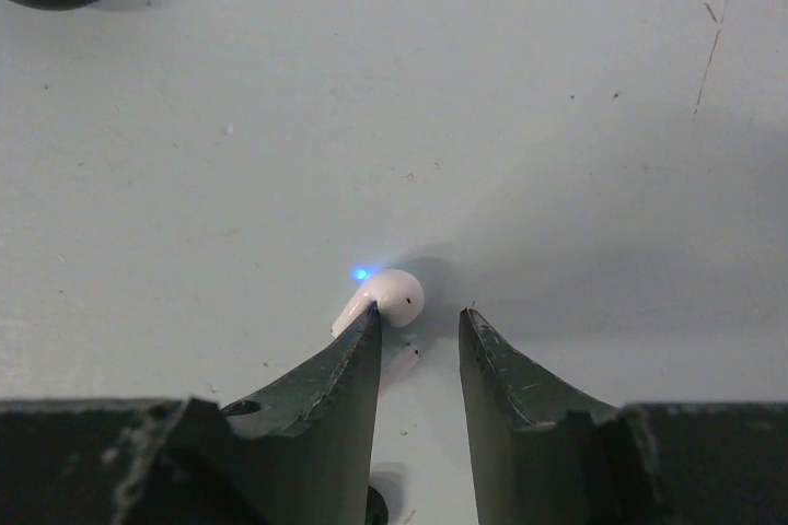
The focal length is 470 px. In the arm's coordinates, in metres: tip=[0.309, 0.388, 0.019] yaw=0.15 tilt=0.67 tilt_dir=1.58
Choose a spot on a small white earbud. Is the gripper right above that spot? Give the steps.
Small white earbud: pixel (392, 289)
Going straight down, the gripper lands at: (418, 316)
Gap right in the picture ~ -0.009 m
Gap up in the picture ~ 0.009 m
Picture right, in the arm's axes = (cos(yaw), sin(yaw)) = (cos(0.15), sin(0.15)) = (0.989, 0.149)
Picture up, in the arm's axes = (-sin(yaw), cos(yaw)) = (-0.149, 0.989)
Move = gap right * picture right + gap up * picture up = -0.009 * (0.989, 0.149) + 0.009 * (-0.149, 0.989) = (-0.010, 0.008) m
New position = tip + move = (0.309, 0.388) + (-0.010, 0.008) = (0.299, 0.396) m
Length of the move = sqrt((-0.010)**2 + 0.008**2) = 0.013 m
Lined up (within 0.02 m)? 0.013 < 0.02, so yes
